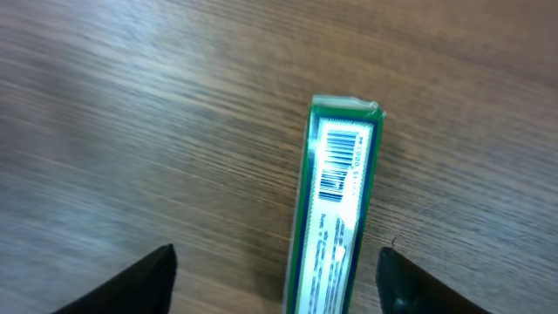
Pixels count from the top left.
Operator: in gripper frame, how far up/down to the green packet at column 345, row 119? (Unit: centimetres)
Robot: 4.6 cm up
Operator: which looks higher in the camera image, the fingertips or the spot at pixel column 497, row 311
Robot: the fingertips
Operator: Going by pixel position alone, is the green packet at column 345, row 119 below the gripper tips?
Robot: no
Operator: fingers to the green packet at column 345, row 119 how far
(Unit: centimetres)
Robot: 5.2 cm
